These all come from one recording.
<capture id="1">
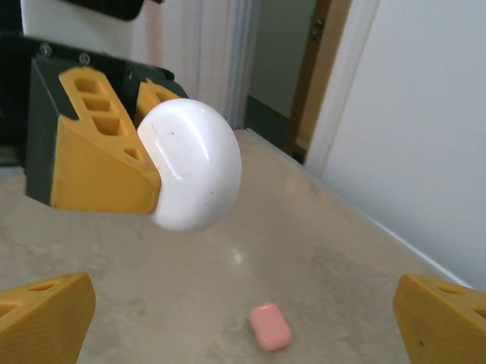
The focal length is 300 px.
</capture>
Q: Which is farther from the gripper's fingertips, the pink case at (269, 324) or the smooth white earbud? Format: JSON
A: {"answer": "pink case"}
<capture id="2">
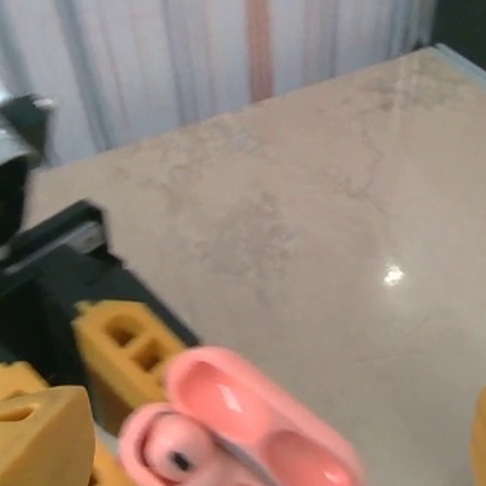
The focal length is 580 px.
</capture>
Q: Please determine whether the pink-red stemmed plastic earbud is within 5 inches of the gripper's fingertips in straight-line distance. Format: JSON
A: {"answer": true}
